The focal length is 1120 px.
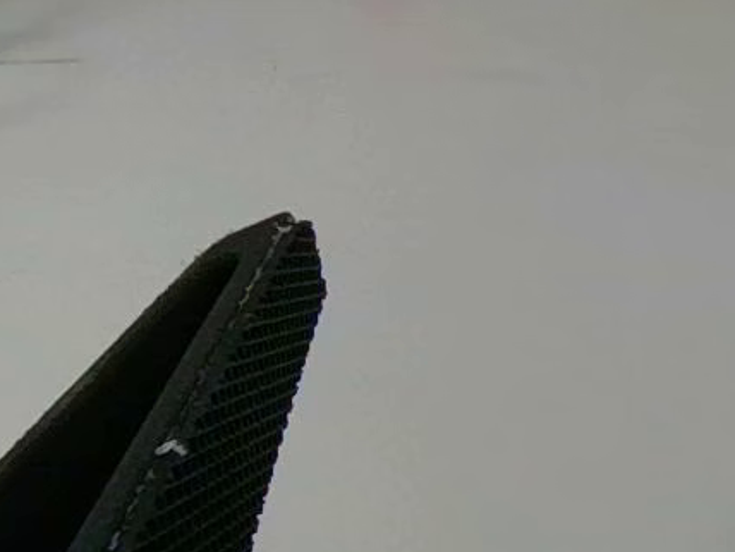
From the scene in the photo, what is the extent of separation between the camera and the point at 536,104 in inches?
16.75

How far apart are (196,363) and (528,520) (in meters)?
0.174

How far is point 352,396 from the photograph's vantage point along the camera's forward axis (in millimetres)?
310

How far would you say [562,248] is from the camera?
0.348 metres

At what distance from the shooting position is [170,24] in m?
0.531

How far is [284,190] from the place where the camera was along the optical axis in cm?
40.3

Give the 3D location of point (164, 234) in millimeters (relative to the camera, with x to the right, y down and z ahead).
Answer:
(-63, -13, 392)

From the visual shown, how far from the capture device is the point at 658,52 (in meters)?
0.446

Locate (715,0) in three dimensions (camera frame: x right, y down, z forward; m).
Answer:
(0.153, -0.123, 0.479)

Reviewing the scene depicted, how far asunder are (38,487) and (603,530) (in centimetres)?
18.4

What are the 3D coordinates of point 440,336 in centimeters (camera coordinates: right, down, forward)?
(2.2, 1.7, 32.4)

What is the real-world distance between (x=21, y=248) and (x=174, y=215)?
4.7cm

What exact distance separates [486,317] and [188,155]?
0.152 meters

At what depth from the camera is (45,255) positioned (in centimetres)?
39.1

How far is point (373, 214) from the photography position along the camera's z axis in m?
0.382

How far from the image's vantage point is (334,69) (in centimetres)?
47.4

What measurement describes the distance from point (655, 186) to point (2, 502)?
0.304 m
